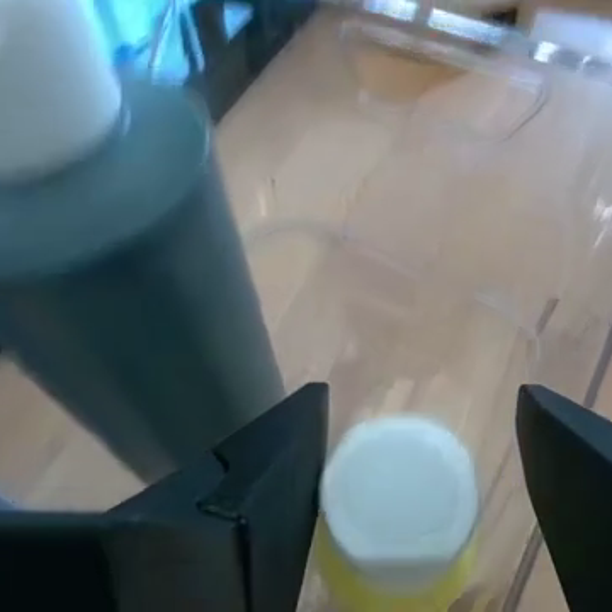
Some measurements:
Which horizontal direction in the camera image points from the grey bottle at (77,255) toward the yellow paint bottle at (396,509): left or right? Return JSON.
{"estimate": "right"}

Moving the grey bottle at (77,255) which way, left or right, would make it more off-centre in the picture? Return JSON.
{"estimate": "left"}

